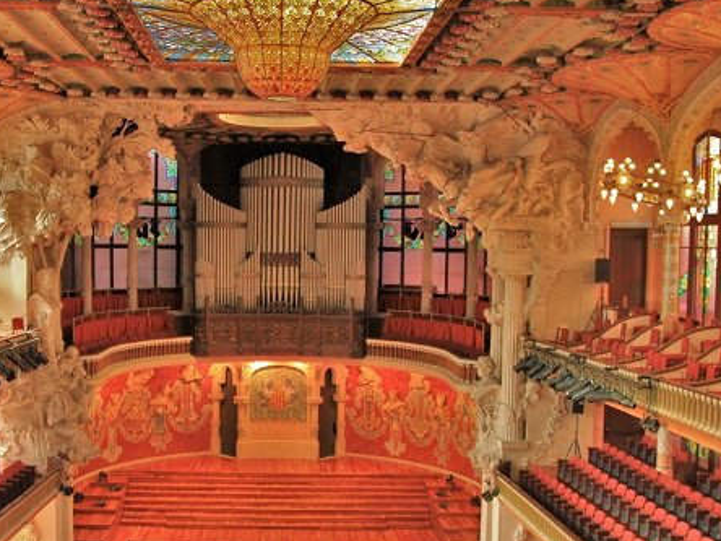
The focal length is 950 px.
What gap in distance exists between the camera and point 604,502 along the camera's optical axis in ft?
57.4

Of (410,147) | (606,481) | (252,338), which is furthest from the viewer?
(252,338)

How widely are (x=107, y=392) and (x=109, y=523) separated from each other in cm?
393

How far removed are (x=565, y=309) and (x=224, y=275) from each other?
30.9 feet

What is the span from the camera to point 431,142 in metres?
21.7

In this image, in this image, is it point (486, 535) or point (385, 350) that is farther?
point (385, 350)

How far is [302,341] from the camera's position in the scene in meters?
26.2

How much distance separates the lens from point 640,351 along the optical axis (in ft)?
58.4

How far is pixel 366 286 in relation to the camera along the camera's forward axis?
26737 millimetres

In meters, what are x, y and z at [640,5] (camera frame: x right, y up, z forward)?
(3.57, 3.39, 12.52)

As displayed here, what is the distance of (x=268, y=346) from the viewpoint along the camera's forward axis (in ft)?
85.7

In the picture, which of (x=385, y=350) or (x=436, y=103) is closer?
(x=436, y=103)

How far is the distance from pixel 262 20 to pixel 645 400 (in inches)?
343

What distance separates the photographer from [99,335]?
24.4 m

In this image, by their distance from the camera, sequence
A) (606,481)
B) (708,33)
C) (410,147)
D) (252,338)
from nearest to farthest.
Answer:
(708,33) → (606,481) → (410,147) → (252,338)

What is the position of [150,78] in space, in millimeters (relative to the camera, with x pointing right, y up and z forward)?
(-4363, 3976, 19493)

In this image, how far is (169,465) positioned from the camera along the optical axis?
26.5 metres

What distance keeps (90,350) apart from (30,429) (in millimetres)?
2839

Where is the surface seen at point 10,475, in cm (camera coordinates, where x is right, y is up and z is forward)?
(-750, -439, 1977)

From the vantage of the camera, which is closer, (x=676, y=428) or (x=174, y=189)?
(x=676, y=428)

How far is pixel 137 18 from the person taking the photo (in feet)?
45.2

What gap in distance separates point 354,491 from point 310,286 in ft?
19.0

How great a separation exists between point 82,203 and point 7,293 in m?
2.69
